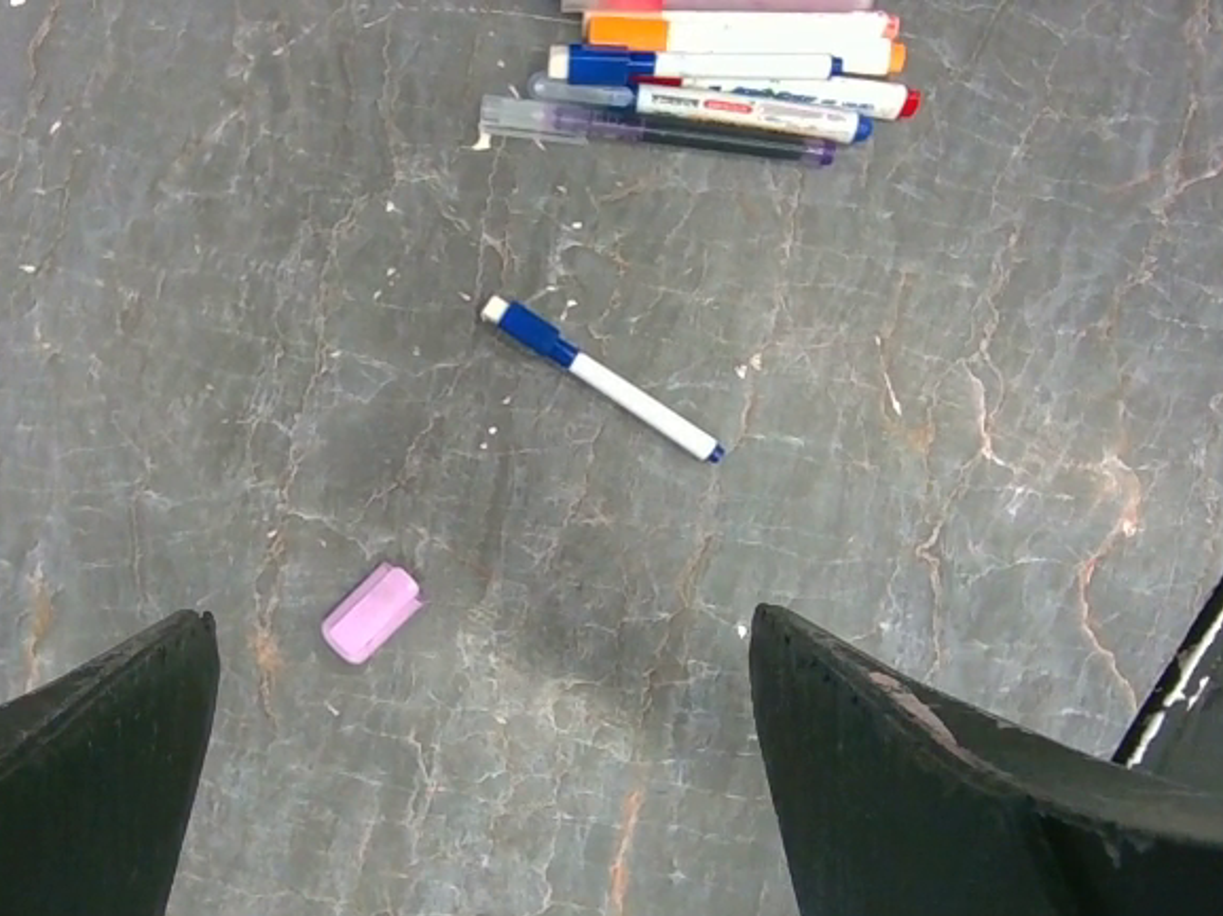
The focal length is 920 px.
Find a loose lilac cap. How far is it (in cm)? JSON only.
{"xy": [373, 614], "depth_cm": 36.8}
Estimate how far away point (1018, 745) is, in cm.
8.9
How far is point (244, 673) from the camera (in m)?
0.390
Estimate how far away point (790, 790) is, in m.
0.127
